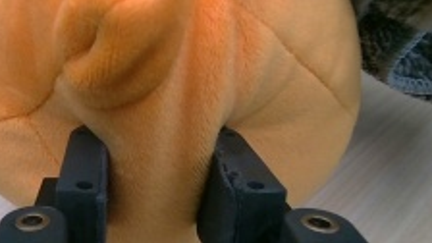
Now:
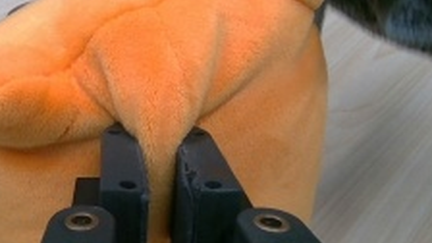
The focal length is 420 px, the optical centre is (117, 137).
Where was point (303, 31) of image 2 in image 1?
moved
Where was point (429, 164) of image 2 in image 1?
out of view
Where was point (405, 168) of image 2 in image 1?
out of view
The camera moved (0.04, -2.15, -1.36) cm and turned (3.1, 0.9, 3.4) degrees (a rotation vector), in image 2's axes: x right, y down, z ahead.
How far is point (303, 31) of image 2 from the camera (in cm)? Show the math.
Same point in image 1: it moved, so can't triangulate
Depth ~ 12.5 cm
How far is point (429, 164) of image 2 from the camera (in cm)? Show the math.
Same point in image 1: out of view, so can't triangulate
Depth ~ 21.7 cm
